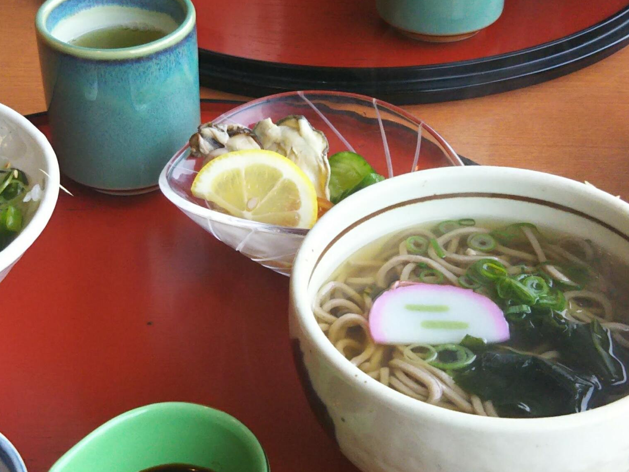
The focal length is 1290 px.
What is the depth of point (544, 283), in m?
0.455
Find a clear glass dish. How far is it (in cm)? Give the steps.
Position in the image: (342, 132)
Endpoints: (182, 210), (420, 120)
Span in the image = √((420 - 182)² + (210 - 120)²) = 254 px
Physical span ≈ 11.5 cm
Distance = focal length · physical span / span in the image = 1290 · 11.5 / 254 = 58.4 cm
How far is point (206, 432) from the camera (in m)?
0.446
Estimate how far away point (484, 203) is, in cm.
47.3
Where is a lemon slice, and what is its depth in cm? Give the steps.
Position in the image: (257, 188)
Endpoints: (197, 174), (316, 203)
Span in the image = √((316 - 197)² + (203 - 174)²) = 122 px
Physical span ≈ 5.1 cm
Distance = focal length · physical span / span in the image = 1290 · 5.1 / 122 = 53.9 cm
